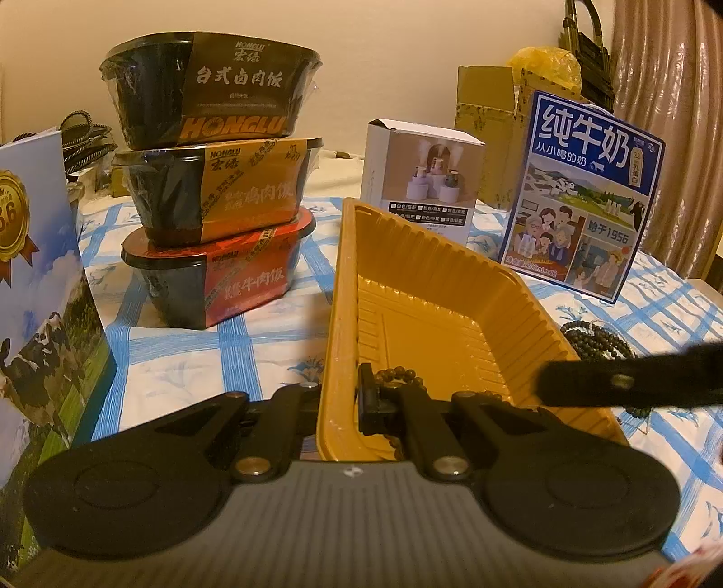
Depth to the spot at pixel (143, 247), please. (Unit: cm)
25.7cm
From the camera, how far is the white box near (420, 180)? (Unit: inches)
15.4in
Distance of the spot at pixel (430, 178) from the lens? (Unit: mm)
391mm
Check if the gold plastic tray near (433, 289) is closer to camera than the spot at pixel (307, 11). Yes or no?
yes
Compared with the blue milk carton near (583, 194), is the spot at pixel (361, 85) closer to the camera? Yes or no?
no
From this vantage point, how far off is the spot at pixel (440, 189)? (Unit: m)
0.400m
